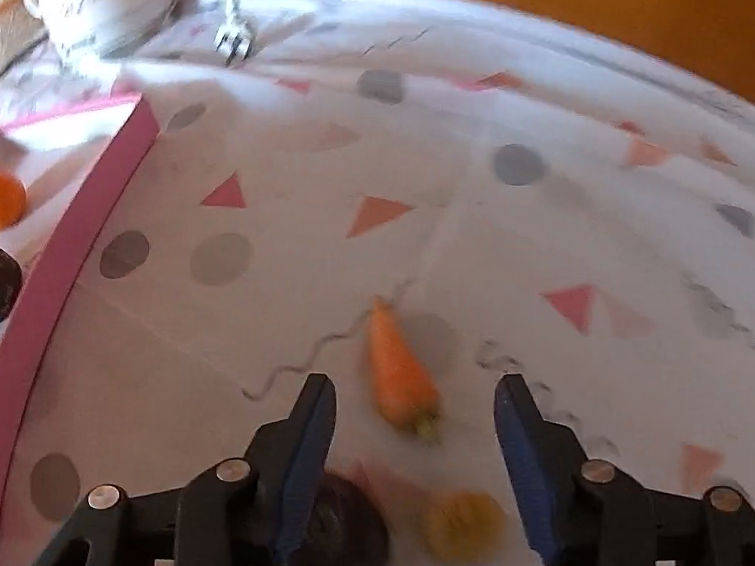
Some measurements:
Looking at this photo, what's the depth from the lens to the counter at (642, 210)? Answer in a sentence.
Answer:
I'd estimate 9 inches.
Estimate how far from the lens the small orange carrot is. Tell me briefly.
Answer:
Maybe 6 inches.
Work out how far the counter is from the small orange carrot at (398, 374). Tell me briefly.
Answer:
6 inches or so.
